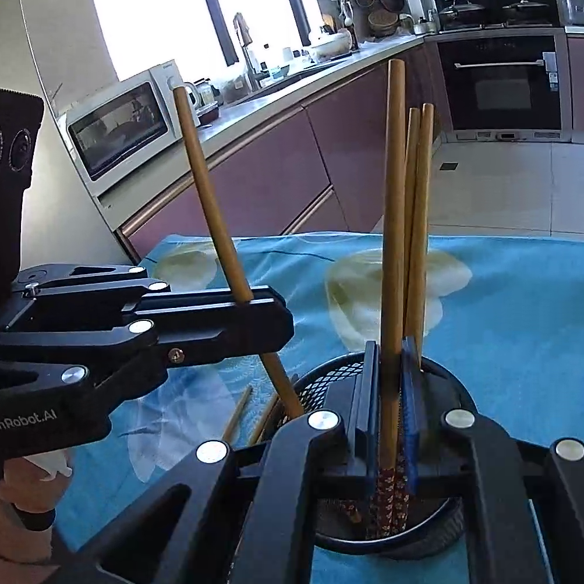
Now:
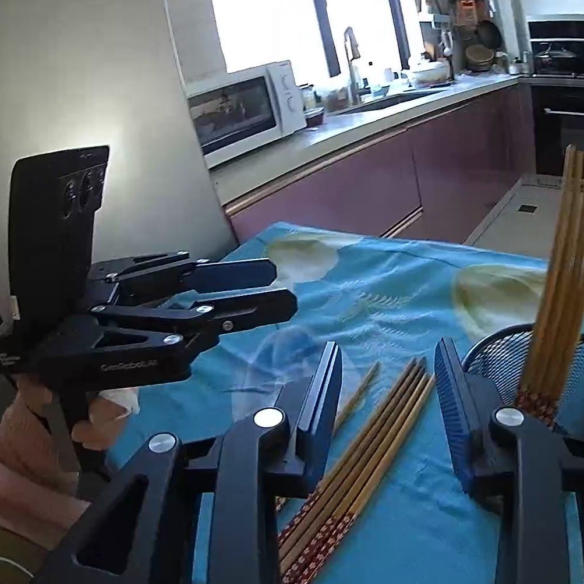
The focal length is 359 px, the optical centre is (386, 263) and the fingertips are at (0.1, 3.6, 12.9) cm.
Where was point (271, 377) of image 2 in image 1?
[158, 414]
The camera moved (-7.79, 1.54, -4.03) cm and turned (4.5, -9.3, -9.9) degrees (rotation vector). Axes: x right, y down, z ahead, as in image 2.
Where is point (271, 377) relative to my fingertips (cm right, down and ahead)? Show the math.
In image 1: (158, 414)
Lens distortion: too large to triangulate
Depth: about 32.3 cm
Right of the camera: about -11.3 cm
Down from the camera: about 11.0 cm
Offset = (right, down, depth) - fingertips = (-11.3, 11.0, 32.3) - (0.1, 3.6, 12.9) = (-11.4, 7.4, 19.4) cm
Between the fingers? no
